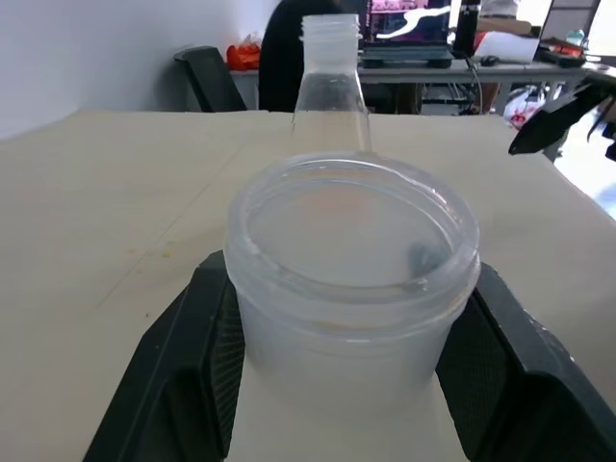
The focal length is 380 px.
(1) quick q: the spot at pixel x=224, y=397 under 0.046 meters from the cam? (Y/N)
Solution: N
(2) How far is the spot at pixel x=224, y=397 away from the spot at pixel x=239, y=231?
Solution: ~0.030 meters
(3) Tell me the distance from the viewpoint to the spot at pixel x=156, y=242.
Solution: ~0.344 meters
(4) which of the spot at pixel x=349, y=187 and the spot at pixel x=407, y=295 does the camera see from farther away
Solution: the spot at pixel x=349, y=187
